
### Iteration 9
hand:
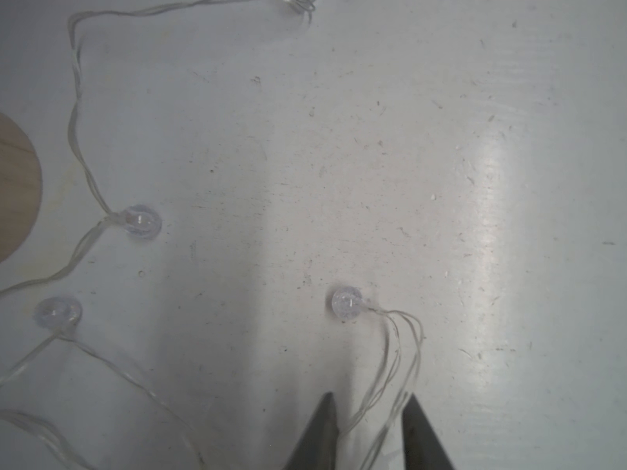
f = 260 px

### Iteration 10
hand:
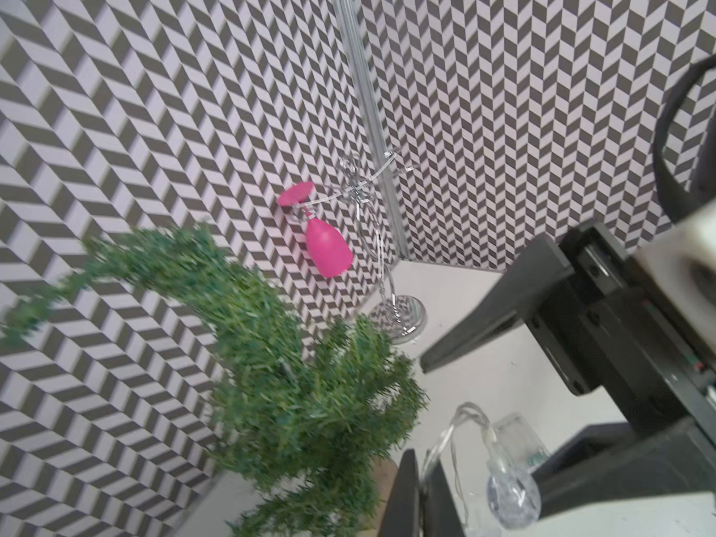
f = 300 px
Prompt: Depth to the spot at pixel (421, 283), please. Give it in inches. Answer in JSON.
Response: {"answer_in": 31.4}

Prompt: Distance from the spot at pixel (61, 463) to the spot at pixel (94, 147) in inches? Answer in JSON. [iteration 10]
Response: {"answer_in": 15.3}

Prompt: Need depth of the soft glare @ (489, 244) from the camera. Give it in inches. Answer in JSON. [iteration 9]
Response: {"answer_in": 5.1}

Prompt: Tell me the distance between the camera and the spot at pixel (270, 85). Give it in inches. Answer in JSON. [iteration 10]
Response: {"answer_in": 23.4}

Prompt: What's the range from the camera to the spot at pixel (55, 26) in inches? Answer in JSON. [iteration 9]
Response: {"answer_in": 7.8}

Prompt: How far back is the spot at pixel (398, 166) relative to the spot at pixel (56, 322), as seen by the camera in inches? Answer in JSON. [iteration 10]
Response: {"answer_in": 16.0}

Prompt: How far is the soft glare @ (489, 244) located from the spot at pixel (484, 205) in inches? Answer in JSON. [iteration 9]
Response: {"answer_in": 0.8}

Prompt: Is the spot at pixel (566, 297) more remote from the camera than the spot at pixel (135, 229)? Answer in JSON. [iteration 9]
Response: {"answer": false}

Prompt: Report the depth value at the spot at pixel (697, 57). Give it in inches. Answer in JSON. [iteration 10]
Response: {"answer_in": 15.5}

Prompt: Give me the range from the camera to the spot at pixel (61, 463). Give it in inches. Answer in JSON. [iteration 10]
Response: {"answer_in": 17.8}

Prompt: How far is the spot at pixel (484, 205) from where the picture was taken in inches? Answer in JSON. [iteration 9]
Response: {"answer_in": 5.3}

